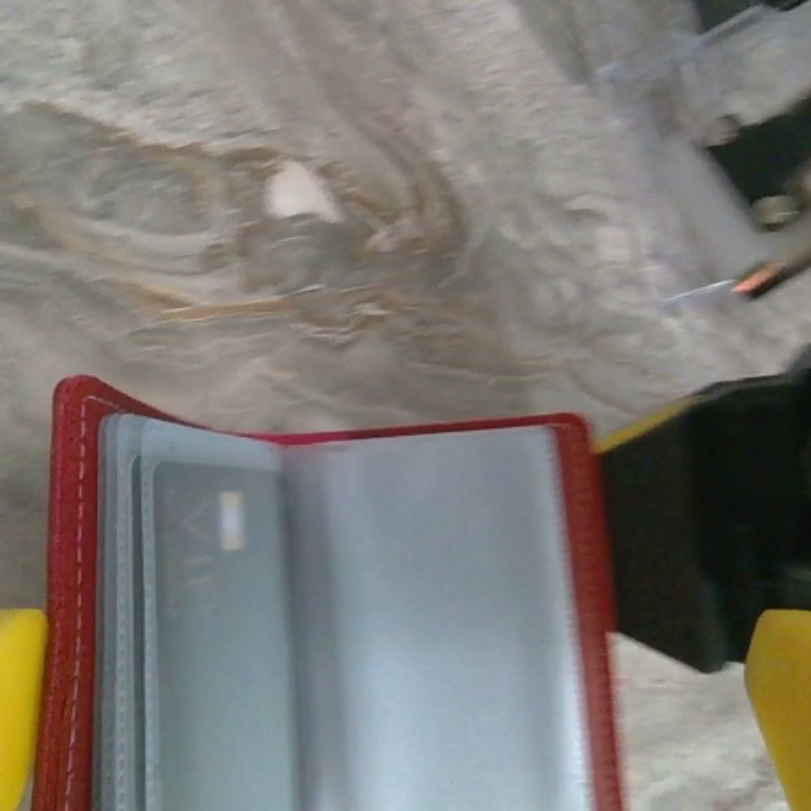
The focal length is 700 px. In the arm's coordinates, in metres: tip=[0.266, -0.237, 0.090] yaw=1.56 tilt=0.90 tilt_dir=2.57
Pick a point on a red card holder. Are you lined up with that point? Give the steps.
Red card holder: pixel (332, 636)
Going straight down, the gripper lands at: (241, 629)
Error right in the picture ≈ 0.026 m
Error up in the picture ≈ -0.003 m
Picture right, in the arm's axes = (cos(yaw), sin(yaw)) = (cos(1.56), sin(1.56)) = (0.011, 1.000)
Picture up, in the arm's axes = (-sin(yaw), cos(yaw)) = (-1.000, 0.011)
Move = error right × picture right + error up × picture up = 0.026 × (0.011, 1.000) + (-0.003) × (-1.000, 0.011) = (0.003, 0.026) m
New position = tip + move = (0.266, -0.237) + (0.003, 0.026) = (0.269, -0.211) m
Distance to move = √(0.003² + 0.026²) = 0.026 m
Lined up (within 0.02 m)? 0.026 ≥ 0.02, so no
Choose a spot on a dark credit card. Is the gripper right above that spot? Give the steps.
Dark credit card: pixel (197, 656)
Going straight down, the gripper lands at: (241, 629)
Error right in the picture ≈ -0.011 m
Error up in the picture ≈ -0.004 m
Picture right, in the arm's axes = (cos(yaw), sin(yaw)) = (cos(1.56), sin(1.56)) = (0.011, 1.000)
Picture up, in the arm's axes = (-sin(yaw), cos(yaw)) = (-1.000, 0.011)
Move = error right × picture right + error up × picture up = -0.011 × (0.011, 1.000) + (-0.004) × (-1.000, 0.011) = (0.004, -0.011) m
New position = tip + move = (0.266, -0.237) + (0.004, -0.011) = (0.270, -0.248) m
Distance to move = √(0.004² + (-0.011)²) = 0.012 m
Lined up (within 0.02 m)? 0.012 < 0.02, so yes
